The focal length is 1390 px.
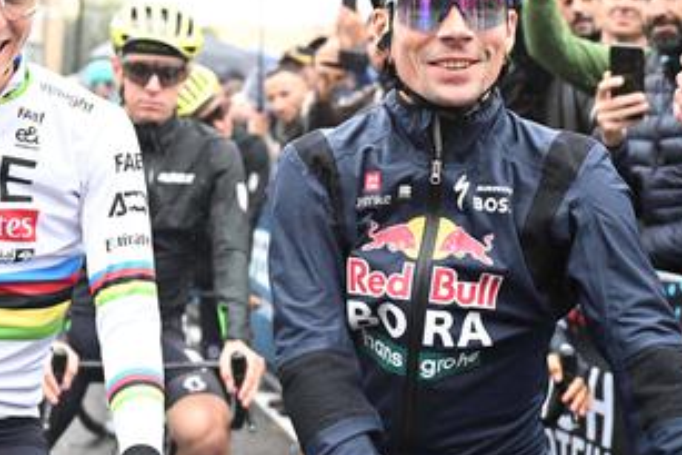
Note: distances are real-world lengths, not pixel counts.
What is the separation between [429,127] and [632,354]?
69cm

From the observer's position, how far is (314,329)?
313 cm

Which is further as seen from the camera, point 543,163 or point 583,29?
point 583,29

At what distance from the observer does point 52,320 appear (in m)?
3.44

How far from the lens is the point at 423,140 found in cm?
327

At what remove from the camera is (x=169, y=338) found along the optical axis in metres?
5.94

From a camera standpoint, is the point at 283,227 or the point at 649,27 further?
the point at 649,27

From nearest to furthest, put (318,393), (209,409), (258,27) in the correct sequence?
(318,393) < (209,409) < (258,27)

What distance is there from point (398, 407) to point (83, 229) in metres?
0.89

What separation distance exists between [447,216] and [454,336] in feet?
0.90

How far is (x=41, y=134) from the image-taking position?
338 cm

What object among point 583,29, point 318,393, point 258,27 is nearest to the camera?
point 318,393

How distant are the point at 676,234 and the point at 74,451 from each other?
426cm

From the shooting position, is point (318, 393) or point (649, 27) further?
point (649, 27)

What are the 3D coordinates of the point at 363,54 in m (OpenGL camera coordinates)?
(0.14, 1.10, -8.90)

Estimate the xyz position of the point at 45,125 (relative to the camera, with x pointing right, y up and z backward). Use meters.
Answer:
(-0.73, 0.25, -3.40)

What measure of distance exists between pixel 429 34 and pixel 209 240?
123 inches

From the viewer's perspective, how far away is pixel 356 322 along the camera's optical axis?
10.7 feet

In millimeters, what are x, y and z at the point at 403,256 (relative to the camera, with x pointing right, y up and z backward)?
(141, -66, -3199)

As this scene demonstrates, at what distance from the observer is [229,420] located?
5593 millimetres

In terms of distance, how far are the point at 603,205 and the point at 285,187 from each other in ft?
2.40

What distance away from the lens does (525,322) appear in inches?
128

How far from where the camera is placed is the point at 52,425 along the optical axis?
557 cm
